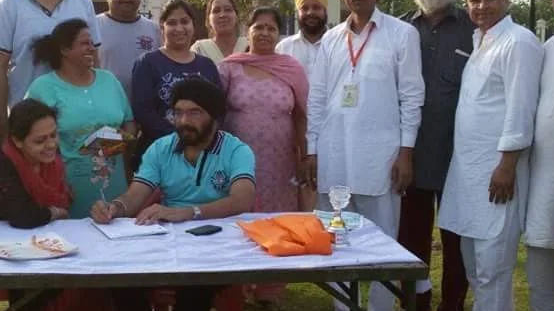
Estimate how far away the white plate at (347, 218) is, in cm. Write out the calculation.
Opposite edges: (317, 216), (363, 218)
True size ~ 22.1 cm
Apparent size = sqrt((363 - 317)**2 + (218 - 216)**2) = 46 px
Focal length ~ 810 px
Distance from the camera = focal length * true size / apparent size = 810 * 22.1 / 46 = 389.2 cm
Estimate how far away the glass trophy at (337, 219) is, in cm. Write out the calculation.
Opposite edges: (339, 185), (339, 243)
True size ~ 27.2 cm
Apparent size = 243 - 185 = 58 px
Distance from the camera = focal length * true size / apparent size = 810 * 27.2 / 58 = 379.9 cm
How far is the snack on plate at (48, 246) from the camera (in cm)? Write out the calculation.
Opposite edges: (34, 235), (69, 252)
True size ~ 16.6 cm
Apparent size = sqrt((69 - 34)**2 + (252 - 235)**2) = 39 px
Distance from the camera = focal length * true size / apparent size = 810 * 16.6 / 39 = 344.8 cm
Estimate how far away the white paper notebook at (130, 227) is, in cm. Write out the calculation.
Opposite edges: (100, 232), (167, 226)
True size ~ 31.2 cm
Apparent size = sqrt((167 - 100)**2 + (232 - 226)**2) = 67 px
Distance from the camera = focal length * true size / apparent size = 810 * 31.2 / 67 = 377.2 cm
